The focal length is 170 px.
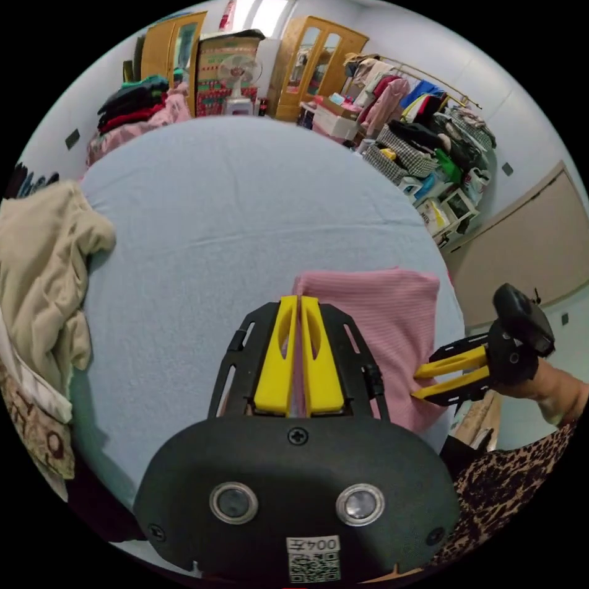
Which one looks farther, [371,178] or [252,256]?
[371,178]

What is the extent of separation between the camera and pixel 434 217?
4.166ft

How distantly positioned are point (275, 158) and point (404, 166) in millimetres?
1294

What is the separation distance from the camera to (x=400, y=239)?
0.388m

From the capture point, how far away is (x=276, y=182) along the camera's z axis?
13.79 inches

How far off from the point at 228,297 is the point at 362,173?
1.740 ft

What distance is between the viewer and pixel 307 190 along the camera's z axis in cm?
36.3

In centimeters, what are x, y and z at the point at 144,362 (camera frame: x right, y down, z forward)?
(-22.2, 9.7, 19.0)

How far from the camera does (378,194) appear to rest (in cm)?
43.1

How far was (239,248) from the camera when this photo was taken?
11.03 inches

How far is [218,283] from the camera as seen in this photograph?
254 millimetres

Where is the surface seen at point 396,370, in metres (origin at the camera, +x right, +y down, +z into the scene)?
(0.174, 0.128, 0.253)

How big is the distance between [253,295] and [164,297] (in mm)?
141

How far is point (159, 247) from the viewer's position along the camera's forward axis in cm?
24.7

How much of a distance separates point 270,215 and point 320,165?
0.860ft

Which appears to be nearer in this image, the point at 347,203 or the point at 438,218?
the point at 347,203

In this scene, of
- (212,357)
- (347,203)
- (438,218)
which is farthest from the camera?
(438,218)

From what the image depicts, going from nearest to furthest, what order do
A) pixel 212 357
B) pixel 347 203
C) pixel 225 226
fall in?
pixel 212 357 < pixel 225 226 < pixel 347 203

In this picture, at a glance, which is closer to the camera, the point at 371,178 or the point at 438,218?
the point at 371,178

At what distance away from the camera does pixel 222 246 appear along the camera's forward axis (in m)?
0.275

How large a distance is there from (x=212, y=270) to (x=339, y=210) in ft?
0.968

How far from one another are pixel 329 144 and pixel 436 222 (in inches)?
58.45

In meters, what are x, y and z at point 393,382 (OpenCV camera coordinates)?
(0.174, 0.153, 0.255)
